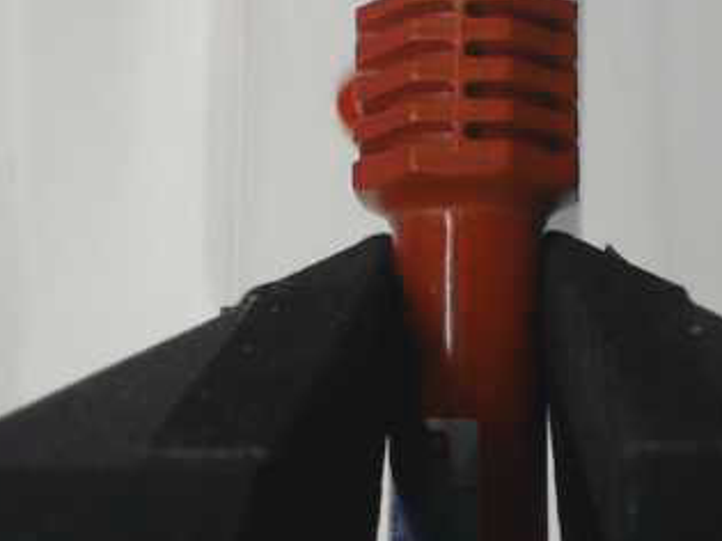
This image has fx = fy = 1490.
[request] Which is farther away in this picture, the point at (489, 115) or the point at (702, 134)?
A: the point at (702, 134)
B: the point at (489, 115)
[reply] A
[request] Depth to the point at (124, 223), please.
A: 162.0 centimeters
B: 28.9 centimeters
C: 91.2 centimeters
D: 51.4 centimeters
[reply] B
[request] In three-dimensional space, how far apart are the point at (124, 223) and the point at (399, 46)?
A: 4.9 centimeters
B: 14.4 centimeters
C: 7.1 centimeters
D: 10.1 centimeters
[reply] B
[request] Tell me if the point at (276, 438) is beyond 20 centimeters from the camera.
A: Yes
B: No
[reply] B
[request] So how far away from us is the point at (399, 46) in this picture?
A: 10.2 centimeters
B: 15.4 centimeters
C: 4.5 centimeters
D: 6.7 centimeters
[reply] B
